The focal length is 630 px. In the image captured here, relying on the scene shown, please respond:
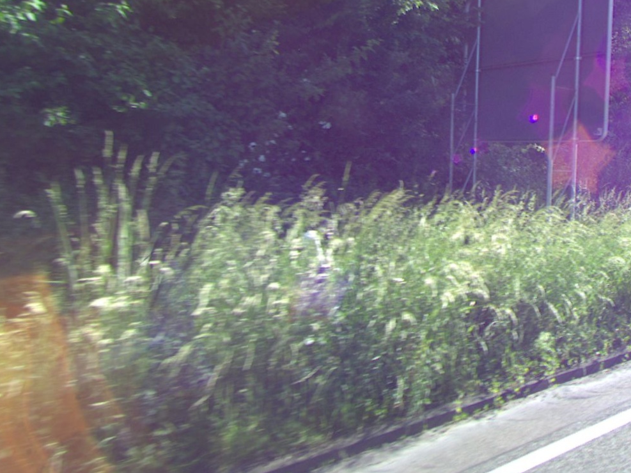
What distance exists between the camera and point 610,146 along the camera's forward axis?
1343cm

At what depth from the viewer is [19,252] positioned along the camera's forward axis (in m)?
4.55

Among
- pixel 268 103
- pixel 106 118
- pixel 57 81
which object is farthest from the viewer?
pixel 268 103

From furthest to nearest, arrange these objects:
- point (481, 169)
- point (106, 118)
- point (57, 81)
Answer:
point (481, 169)
point (106, 118)
point (57, 81)

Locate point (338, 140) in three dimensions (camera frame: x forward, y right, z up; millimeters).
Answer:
(9434, 354, 1379)

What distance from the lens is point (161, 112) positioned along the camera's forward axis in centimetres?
666

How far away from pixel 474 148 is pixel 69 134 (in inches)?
247

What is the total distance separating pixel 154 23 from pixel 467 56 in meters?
4.46

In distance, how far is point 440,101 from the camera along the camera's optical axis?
8.67m

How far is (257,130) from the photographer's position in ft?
25.3

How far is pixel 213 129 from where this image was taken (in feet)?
23.6

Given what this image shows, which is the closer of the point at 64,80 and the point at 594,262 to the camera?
the point at 594,262

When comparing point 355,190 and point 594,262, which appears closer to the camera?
point 594,262

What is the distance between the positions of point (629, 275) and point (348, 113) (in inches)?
150

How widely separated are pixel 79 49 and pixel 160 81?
2.58ft

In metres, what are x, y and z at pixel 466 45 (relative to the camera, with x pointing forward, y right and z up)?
(9.32, 2.31, 2.81)

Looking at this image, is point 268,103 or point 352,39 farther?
point 352,39

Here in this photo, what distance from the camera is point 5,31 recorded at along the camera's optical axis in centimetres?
601

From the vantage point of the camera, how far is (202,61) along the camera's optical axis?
7.56 m

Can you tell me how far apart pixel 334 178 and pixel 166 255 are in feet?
12.2

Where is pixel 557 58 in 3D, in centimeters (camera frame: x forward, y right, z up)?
(791, 320, 226)

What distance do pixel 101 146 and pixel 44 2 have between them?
1418 millimetres

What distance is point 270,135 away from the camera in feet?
24.1
